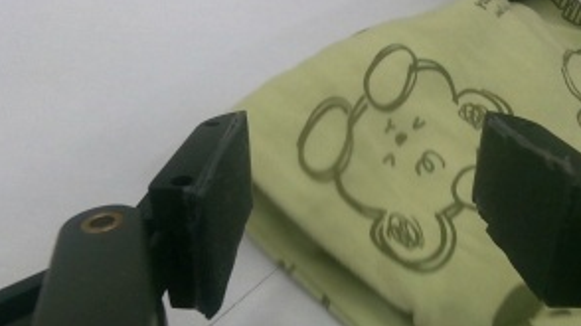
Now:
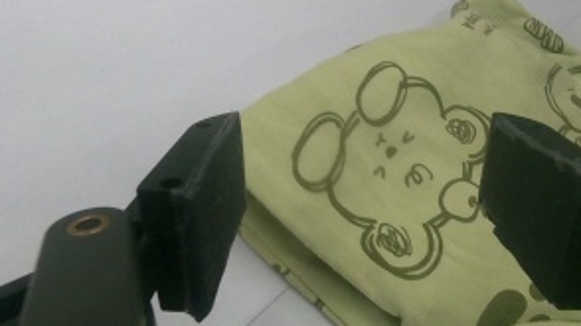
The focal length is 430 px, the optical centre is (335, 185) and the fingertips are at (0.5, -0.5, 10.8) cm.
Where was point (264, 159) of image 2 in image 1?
[268, 147]
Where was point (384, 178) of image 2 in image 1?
[394, 166]
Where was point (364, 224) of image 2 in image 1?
[373, 214]
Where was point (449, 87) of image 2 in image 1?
[462, 70]
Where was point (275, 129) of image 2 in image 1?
[280, 116]
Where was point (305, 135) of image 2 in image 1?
[311, 122]
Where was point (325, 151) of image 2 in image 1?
[331, 138]
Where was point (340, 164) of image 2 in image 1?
[348, 152]
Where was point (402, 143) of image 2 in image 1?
[412, 129]
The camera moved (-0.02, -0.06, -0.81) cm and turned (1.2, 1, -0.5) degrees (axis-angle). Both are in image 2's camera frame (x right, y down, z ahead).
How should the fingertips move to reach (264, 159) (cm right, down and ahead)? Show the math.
Match in image 1: (268, 147)
Lens distortion: small
Without the rotation = (268, 147) rotated by (-1.2, -1, 0.5) degrees = (261, 155)
Shift in y = 155 - 159 = -4 px, too small to triangulate
Depth by eye ≈ 16.2 cm
Right of the camera = (x - centre x) * depth / focal length = (264 - 335) * 16.2 / 430 = -2.7 cm
Down from the camera = (y - centre y) * depth / focal length = (159 - 185) * 16.2 / 430 = -1.0 cm
Offset = (right, down, depth) - fingertips = (-2.7, -1.0, 16.2) - (0.5, -0.5, 10.8) = (-3.2, -0.5, 5.4) cm
Between the fingers? no
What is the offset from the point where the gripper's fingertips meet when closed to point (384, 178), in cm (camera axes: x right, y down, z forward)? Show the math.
Match in image 1: (394, 166)
Lens distortion: small
Without the rotation = (394, 166) rotated by (-1.2, -1, 0.5) degrees = (386, 176)
Shift in x = 386 - 384 = 2 px, too small to triangulate
Depth by eye ≈ 17.4 cm
Right of the camera = (x - centre x) * depth / focal length = (384 - 335) * 17.4 / 430 = 2.0 cm
Down from the camera = (y - centre y) * depth / focal length = (178 - 185) * 17.4 / 430 = -0.3 cm
Offset = (right, down, depth) - fingertips = (2.0, -0.3, 17.4) - (0.5, -0.5, 10.8) = (1.5, 0.2, 6.6) cm
Between the fingers? no
